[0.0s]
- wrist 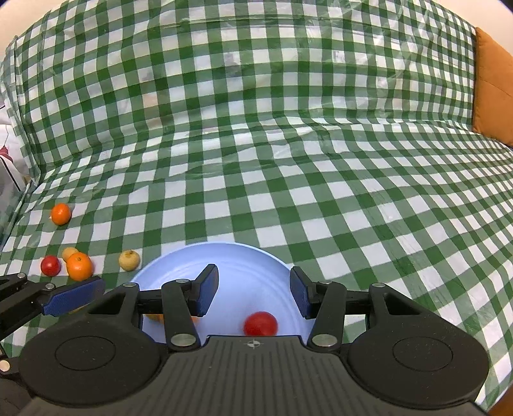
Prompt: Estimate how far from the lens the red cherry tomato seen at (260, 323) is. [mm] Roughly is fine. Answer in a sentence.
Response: The red cherry tomato seen at (260, 323) appears at a camera distance of 197 millimeters.

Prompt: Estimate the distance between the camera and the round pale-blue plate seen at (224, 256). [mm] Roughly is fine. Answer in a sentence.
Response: The round pale-blue plate seen at (224, 256) lies at roughly 261 millimeters from the camera.

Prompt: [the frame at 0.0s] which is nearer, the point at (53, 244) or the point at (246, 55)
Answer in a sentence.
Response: Looking at the point at (53, 244) and the point at (246, 55), what sits nearer the lens is the point at (53, 244).

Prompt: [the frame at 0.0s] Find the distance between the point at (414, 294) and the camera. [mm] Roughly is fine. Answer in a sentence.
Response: Along the camera's viewing axis, the point at (414, 294) is 225 millimeters out.

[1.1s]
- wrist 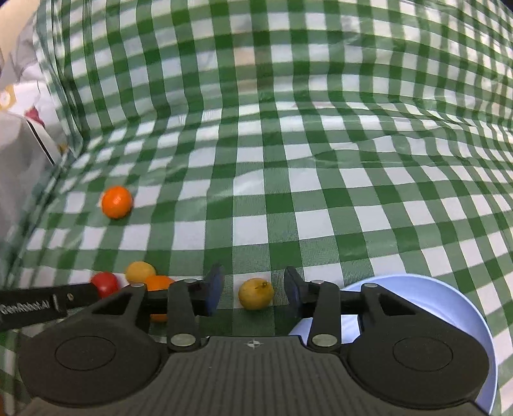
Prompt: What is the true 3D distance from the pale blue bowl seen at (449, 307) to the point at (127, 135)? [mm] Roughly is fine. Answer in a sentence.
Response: A straight line from the pale blue bowl seen at (449, 307) to the point at (127, 135) would be 513 millimeters long.

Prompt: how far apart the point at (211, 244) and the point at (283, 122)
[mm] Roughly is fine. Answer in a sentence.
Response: The real-world distance between the point at (211, 244) and the point at (283, 122) is approximately 213 millimeters.

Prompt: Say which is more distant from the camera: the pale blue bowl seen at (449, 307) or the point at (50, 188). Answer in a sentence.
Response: Seen from the camera, of the pale blue bowl seen at (449, 307) and the point at (50, 188) the further one is the point at (50, 188).

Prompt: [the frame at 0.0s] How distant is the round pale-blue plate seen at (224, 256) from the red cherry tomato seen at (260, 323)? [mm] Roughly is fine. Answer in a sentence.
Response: The round pale-blue plate seen at (224, 256) lies at a distance from the red cherry tomato seen at (260, 323) of about 90 millimeters.

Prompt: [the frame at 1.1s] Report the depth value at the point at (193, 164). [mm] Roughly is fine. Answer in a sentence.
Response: Seen from the camera, the point at (193, 164) lies at a depth of 295 millimeters.

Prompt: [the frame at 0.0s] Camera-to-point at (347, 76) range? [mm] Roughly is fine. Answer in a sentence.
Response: Measured from the camera, the point at (347, 76) is 472 millimeters away.

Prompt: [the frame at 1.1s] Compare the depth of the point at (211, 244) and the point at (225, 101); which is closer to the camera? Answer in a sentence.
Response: Between the point at (225, 101) and the point at (211, 244), the nearer to the camera turns out to be the point at (211, 244).

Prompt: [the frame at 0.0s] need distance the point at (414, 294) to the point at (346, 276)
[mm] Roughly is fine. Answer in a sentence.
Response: The distance separating the point at (414, 294) and the point at (346, 276) is roughly 91 millimeters.

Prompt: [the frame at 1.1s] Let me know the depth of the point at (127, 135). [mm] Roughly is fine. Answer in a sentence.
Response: The range from the camera to the point at (127, 135) is 377 millimeters.

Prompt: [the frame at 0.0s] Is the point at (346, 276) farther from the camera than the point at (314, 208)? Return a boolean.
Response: False

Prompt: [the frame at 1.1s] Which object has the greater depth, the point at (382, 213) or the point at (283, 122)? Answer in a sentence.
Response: Of the point at (382, 213) and the point at (283, 122), the one with the larger depth is the point at (283, 122).

